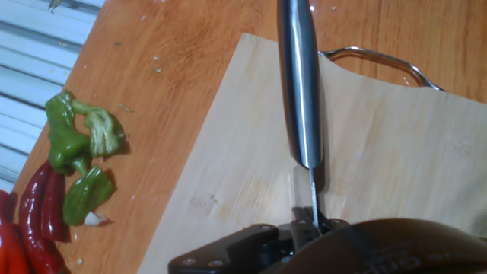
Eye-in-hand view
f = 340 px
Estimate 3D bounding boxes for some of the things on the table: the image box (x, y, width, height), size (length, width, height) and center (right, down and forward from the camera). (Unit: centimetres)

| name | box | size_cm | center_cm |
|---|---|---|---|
| green pepper | [62, 165, 51, 60] | [5.3, 2.7, 2.0] | [-13.4, 5.1, 29.7] |
| green pepper | [46, 91, 45, 86] | [8.5, 3.5, 2.3] | [-15.8, -0.5, 31.4] |
| green pepper | [72, 100, 53, 58] | [7.1, 3.1, 1.9] | [-12.9, -1.1, 31.4] |

